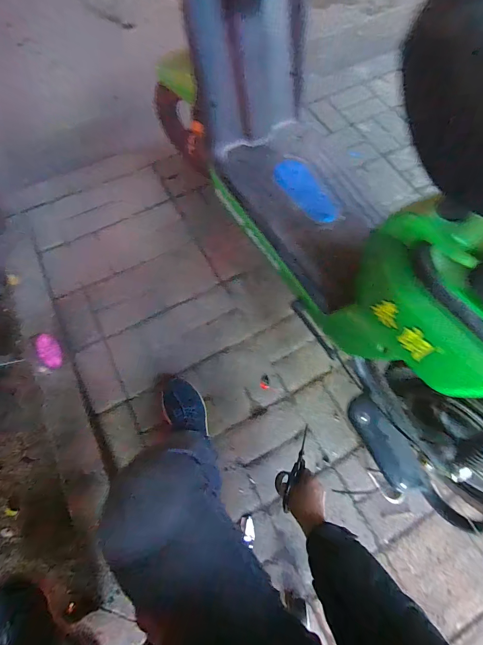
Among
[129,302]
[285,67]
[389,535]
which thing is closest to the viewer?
[285,67]

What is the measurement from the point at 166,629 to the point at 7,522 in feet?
2.139

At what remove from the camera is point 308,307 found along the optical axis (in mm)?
580

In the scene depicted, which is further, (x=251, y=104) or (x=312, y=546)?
(x=251, y=104)

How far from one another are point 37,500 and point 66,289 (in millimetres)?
591

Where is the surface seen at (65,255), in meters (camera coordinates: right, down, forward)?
(-0.598, -0.226, 0.993)

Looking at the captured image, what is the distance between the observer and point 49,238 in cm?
100.7

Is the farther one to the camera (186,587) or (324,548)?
(324,548)

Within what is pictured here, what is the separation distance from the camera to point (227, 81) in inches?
23.34

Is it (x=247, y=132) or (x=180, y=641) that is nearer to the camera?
(x=180, y=641)

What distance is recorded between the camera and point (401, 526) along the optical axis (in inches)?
27.42

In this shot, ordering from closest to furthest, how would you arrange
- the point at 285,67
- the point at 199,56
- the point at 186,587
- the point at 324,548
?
the point at 186,587 → the point at 324,548 → the point at 199,56 → the point at 285,67

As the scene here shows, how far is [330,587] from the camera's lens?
16.13 inches

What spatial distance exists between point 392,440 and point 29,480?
0.848 meters

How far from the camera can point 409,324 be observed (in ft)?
1.254

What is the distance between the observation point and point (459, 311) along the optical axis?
1.106 feet

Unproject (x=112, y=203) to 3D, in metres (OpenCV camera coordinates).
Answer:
(-0.469, -0.433, 1.070)

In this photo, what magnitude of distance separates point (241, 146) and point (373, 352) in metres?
0.549

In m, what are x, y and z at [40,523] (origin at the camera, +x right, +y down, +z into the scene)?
(-0.475, 0.474, 0.691)

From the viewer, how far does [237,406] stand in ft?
2.639

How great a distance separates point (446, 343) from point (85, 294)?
960 mm

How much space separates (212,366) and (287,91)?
691mm

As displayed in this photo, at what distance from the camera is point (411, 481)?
0.491 m
